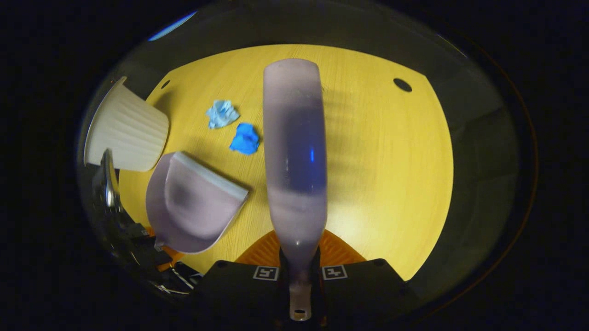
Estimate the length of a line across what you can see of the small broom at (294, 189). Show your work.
True span ≈ 3.6 cm
Edges: (267, 191), (326, 188)
Span in pixels = √((326 − 267)² + (191 − 188)²) = 59 px
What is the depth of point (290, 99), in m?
0.08
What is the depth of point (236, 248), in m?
0.22
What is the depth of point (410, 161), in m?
0.22
